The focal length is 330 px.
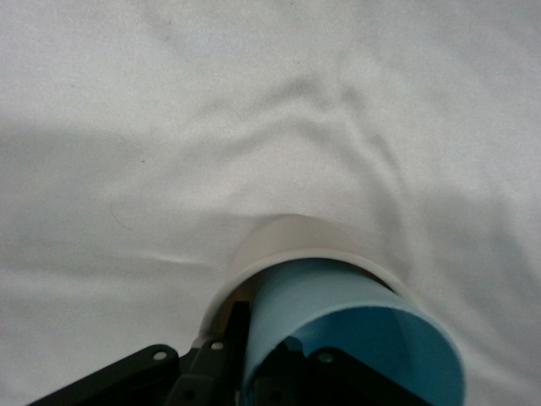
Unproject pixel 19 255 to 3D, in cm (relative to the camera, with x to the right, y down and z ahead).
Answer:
(-15.5, 3.0, 19.8)

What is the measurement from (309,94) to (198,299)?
147mm

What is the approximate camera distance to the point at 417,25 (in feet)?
0.63

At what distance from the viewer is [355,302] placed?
0.11 m

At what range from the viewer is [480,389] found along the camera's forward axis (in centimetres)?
25.1

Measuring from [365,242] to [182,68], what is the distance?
0.15 meters

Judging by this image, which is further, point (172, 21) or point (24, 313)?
point (24, 313)

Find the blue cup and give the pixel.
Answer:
(339, 309)

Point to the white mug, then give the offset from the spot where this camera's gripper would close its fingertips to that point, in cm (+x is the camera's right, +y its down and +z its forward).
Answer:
[283,236], offset (1.6, -4.5, 2.4)

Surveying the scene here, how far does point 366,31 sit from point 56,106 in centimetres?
18.3

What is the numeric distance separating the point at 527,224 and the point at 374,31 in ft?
0.55

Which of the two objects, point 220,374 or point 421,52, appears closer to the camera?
point 220,374

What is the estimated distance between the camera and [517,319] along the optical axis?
0.24 metres

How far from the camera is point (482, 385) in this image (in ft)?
0.82

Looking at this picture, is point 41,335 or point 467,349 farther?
point 467,349

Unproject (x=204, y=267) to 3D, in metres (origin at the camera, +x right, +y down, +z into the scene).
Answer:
(-0.044, 0.039, 0.210)

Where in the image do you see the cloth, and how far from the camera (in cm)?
(169, 127), 19.1 cm

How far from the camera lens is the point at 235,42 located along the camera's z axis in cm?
18.5

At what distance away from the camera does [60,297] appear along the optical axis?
8.11 inches

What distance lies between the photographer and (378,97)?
0.20m
